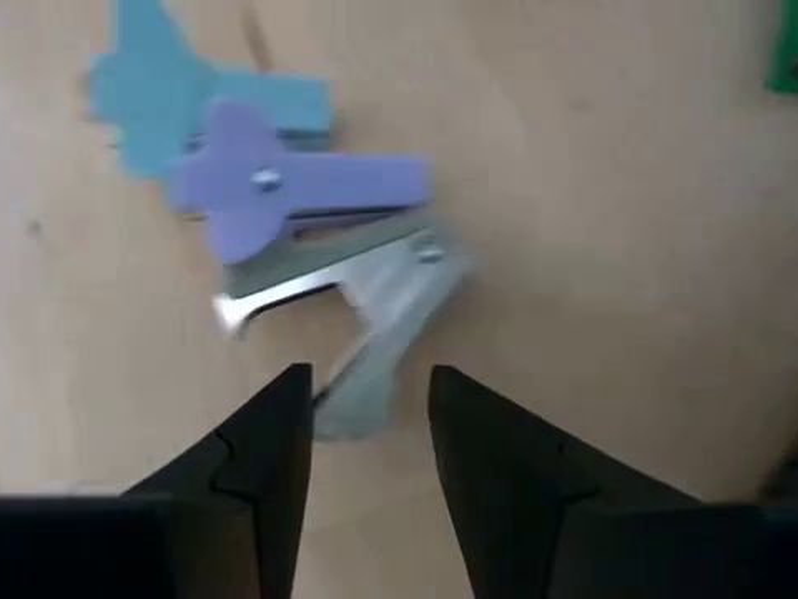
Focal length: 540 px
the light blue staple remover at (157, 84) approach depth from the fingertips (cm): 2.3
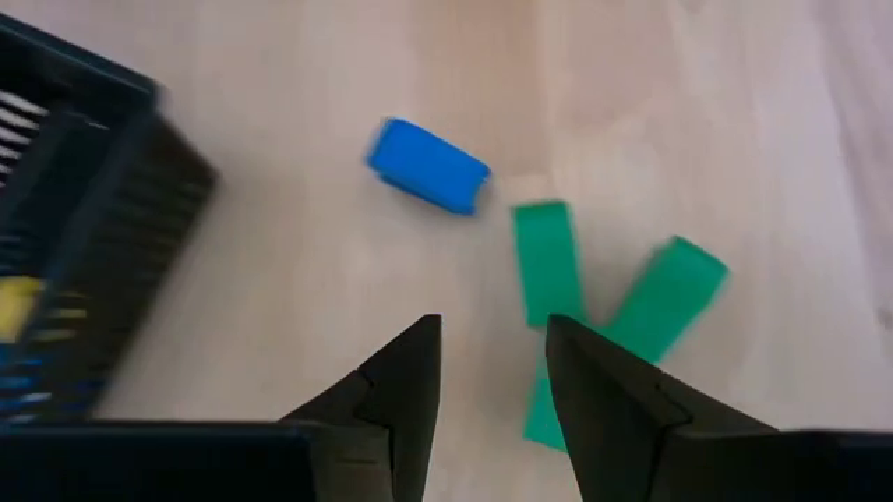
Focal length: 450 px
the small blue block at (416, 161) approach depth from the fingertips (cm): 5.4
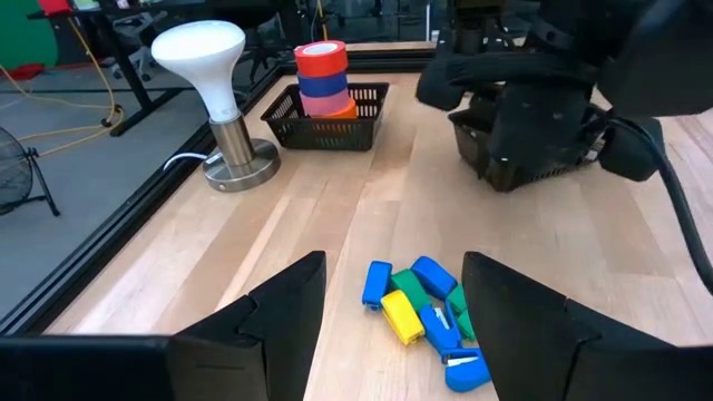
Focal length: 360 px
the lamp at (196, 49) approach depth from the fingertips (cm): 28.8
